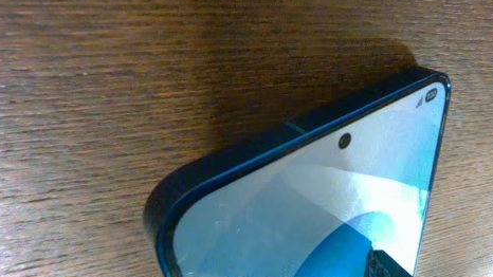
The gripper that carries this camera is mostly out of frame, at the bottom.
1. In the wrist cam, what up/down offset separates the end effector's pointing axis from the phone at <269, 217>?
Up 2.5 centimetres.
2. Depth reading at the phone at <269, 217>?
7.5 centimetres.
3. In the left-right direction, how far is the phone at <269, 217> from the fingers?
Left 0.5 centimetres.
